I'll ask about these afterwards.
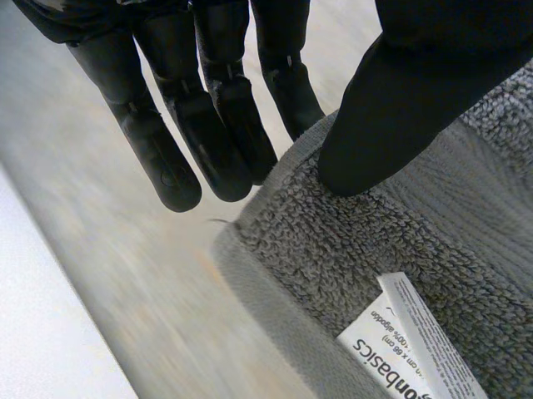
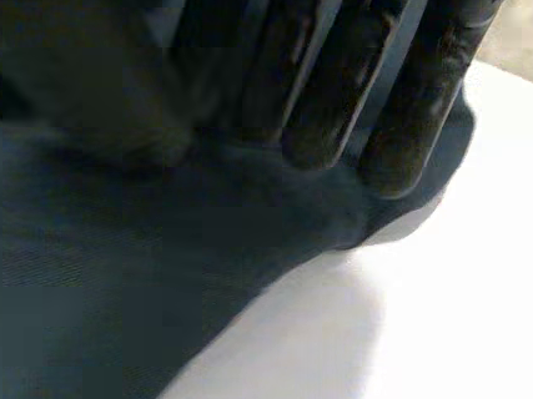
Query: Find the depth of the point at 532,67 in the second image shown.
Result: 62.6 centimetres
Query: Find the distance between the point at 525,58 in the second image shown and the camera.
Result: 62.6 centimetres
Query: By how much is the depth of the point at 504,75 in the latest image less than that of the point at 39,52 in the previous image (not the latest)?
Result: 30.2 centimetres
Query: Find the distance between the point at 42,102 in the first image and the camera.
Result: 81.7 centimetres
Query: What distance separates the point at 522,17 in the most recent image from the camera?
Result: 61.3 centimetres
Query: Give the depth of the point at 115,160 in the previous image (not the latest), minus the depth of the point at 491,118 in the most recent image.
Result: 29.5 centimetres
